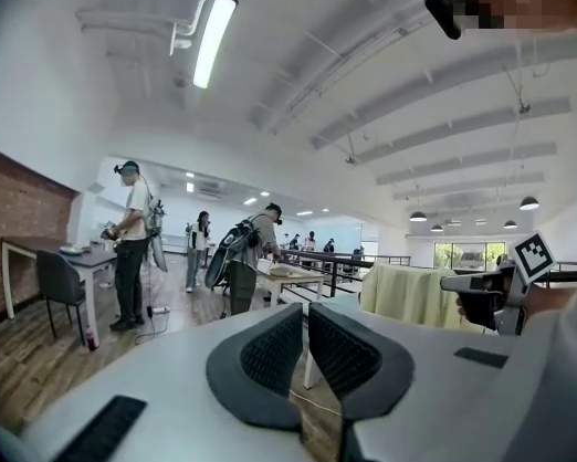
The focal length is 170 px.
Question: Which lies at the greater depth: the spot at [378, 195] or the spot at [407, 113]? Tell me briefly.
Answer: the spot at [378, 195]

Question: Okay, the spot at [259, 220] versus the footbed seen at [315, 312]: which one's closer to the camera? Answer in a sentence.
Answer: I can't see the footbed here.

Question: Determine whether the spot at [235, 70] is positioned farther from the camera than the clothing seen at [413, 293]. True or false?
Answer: True

